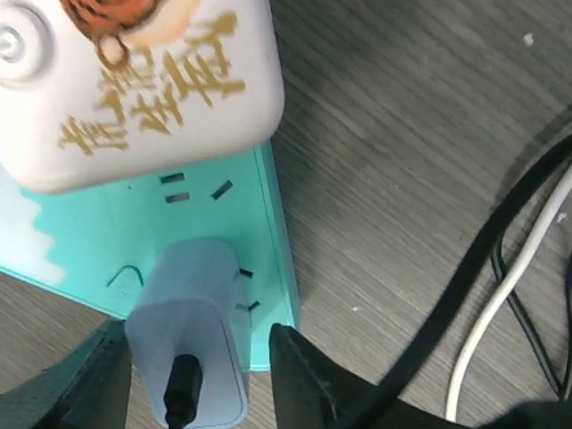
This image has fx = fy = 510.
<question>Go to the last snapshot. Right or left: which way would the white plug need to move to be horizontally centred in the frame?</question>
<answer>Right.</answer>
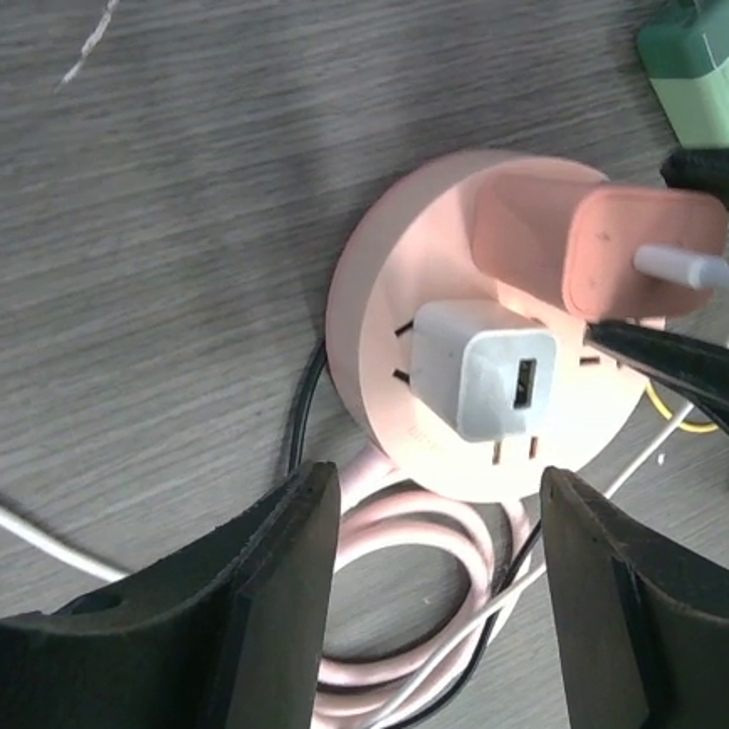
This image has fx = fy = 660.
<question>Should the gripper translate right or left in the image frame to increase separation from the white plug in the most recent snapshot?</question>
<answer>Left.</answer>
